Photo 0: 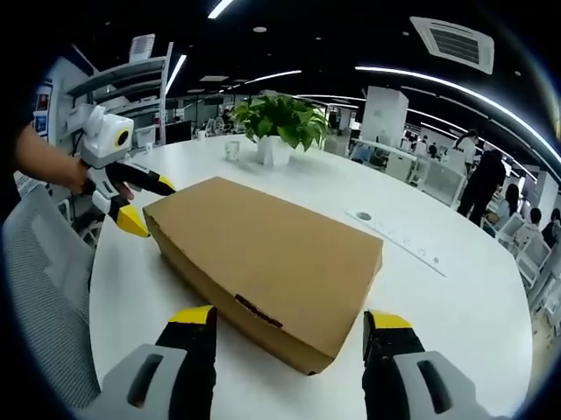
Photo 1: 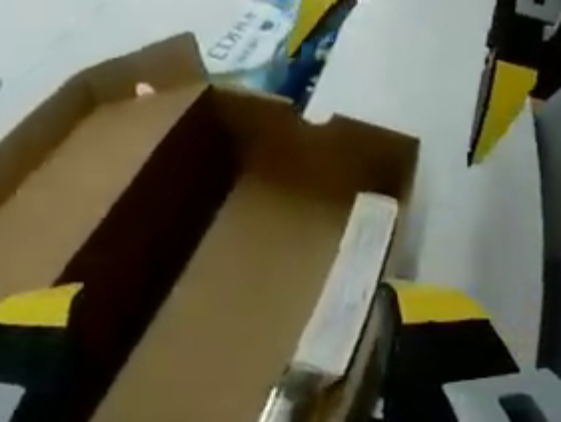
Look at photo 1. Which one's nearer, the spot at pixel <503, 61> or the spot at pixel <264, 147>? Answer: the spot at pixel <503, 61>
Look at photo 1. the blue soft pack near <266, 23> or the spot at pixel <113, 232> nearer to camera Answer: the spot at pixel <113, 232>
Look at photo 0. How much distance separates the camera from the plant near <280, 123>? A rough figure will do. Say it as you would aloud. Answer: twenty-three inches
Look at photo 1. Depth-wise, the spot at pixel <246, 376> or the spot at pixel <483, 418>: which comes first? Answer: the spot at pixel <483, 418>
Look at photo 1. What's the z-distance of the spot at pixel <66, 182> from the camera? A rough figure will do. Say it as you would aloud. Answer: eleven inches
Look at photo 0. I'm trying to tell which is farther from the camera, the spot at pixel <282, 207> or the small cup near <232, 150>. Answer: the small cup near <232, 150>
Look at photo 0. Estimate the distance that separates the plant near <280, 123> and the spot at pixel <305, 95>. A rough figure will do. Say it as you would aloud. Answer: two hundred fifty-three inches
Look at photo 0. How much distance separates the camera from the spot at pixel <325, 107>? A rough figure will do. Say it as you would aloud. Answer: two hundred eleven inches
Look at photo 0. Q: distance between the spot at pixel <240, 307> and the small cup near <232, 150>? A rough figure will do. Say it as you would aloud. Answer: thirty inches
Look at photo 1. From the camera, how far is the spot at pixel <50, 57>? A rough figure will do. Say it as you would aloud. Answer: seventeen inches
